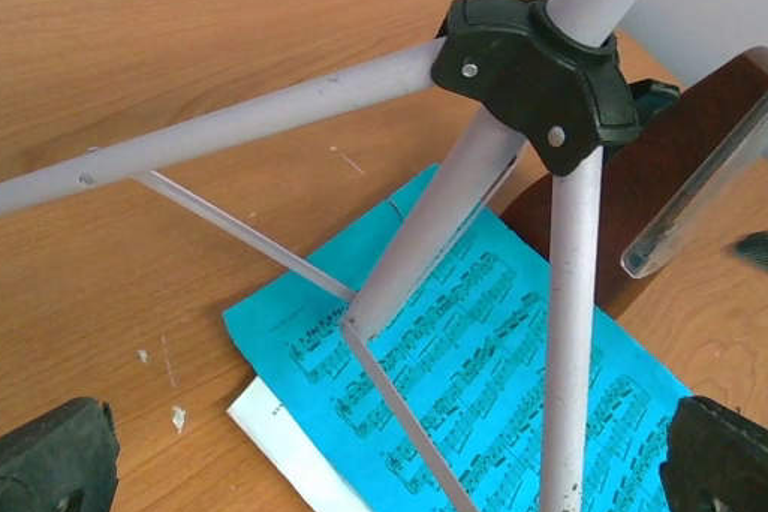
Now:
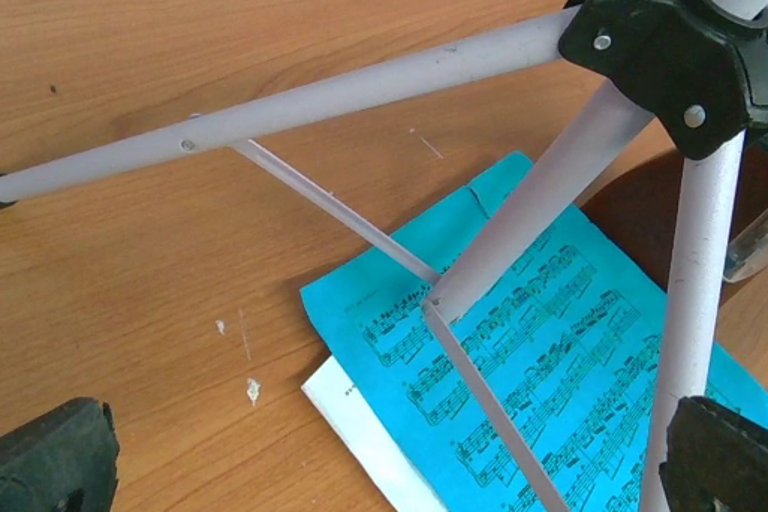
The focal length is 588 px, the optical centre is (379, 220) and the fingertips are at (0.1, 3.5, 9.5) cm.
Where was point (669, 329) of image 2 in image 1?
[552, 335]
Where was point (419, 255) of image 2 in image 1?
[336, 274]
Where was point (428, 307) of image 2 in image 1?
[345, 326]
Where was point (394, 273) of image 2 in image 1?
[318, 290]
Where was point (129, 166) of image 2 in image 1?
[35, 201]
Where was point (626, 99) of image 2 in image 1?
[498, 122]
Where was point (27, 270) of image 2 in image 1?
out of view
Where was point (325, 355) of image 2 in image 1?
[251, 377]
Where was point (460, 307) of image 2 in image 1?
[376, 323]
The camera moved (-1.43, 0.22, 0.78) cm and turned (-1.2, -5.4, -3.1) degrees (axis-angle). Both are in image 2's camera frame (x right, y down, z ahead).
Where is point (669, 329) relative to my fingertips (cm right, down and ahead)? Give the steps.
In image 1: (552, 335)
Lens distortion: small
Corrected for the turn = (552, 335) rotated by (1.2, 5.4, 3.1) degrees = (607, 337)
Parallax in x = 607 − 669 = -62 px
Pixels from centre = 607 − 379 = 228 px
Depth = (focal length × move right − pixels from centre × move ahead) ÷ parallax = (588 × (-1.43) − 228 × 0.78) ÷ (-62) = (-840.84 − 177.84) ÷ (-62) = -1018.68 ÷ (-62) = 16.4 cm
Right of the camera = (x − centre x) × depth ÷ focal length = (669 − 379) × 16.4 ÷ 588 = 8.1 cm
Down from the camera = (y − centre y) × depth ÷ focal length = (329 − 220) × 16.4 ÷ 588 = 3.0 cm
From the fingertips = (right, down, depth) − fingertips = (8.1, 3.0, 16.4) − (0.1, 3.5, 9.5) = (8.0, -0.5, 6.9) cm
If I closed now, would that point be between the fingertips? no
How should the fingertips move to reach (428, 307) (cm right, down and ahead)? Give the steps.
In image 1: (345, 326)
Lens distortion: small
Corrected for the turn = (345, 326) rotated by (1.2, 5.4, 3.1) degrees = (395, 313)
Parallax in x = 395 − 428 = -33 px
Pixels from centre = 395 − 379 = 16 px
Depth = (focal length × move right − pixels from centre × move ahead) ÷ parallax = (588 × (-1.43) − 16 × 0.78) ÷ (-33) = (-840.84 − 12.48) ÷ (-33) = -853.32 ÷ (-33) = 25.9 cm
Right of the camera = (x − centre x) × depth ÷ focal length = (428 − 379) × 25.9 ÷ 588 = 2.2 cm
Down from the camera = (y − centre y) × depth ÷ focal length = (307 − 220) × 25.9 ÷ 588 = 3.8 cm
From the fingertips = (right, down, depth) − fingertips = (2.2, 3.8, 25.9) − (0.1, 3.5, 9.5) = (2.1, 0.3, 16.4) cm
If I closed now, would that point be between the fingertips? no
